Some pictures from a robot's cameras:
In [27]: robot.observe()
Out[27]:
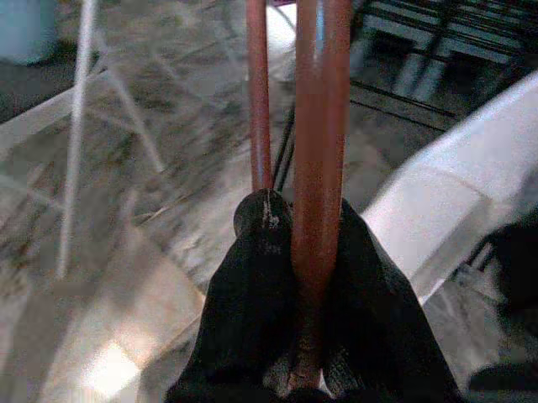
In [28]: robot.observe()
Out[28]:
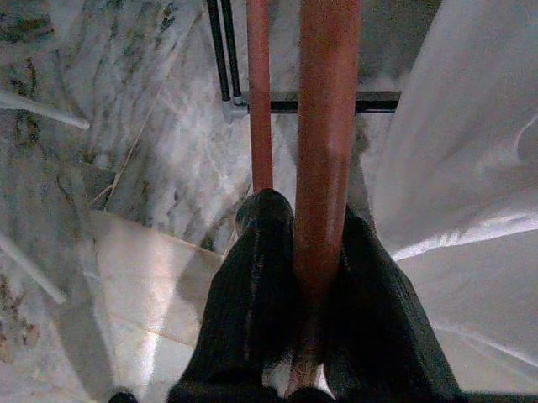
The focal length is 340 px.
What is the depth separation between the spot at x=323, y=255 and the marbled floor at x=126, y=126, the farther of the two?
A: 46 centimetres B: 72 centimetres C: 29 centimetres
B
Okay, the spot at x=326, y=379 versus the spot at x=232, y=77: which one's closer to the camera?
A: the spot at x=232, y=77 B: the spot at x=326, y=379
B
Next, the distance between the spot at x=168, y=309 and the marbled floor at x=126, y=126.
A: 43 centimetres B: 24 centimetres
A
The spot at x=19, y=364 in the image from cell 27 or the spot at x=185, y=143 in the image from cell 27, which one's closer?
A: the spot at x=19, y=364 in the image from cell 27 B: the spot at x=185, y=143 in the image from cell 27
A
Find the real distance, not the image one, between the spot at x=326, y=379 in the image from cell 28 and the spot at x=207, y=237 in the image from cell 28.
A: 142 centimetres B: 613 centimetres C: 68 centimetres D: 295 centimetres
C
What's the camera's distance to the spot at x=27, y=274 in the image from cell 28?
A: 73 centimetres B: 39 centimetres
A
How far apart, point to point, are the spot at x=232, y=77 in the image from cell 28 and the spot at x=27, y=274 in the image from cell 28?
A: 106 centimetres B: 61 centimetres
B
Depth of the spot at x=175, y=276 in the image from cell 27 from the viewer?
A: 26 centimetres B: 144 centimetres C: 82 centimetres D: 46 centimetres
C
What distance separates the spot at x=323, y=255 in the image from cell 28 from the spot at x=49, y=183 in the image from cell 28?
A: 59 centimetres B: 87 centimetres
B
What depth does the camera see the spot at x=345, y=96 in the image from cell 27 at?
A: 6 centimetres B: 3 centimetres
A
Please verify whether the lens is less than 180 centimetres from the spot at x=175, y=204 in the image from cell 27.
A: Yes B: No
A
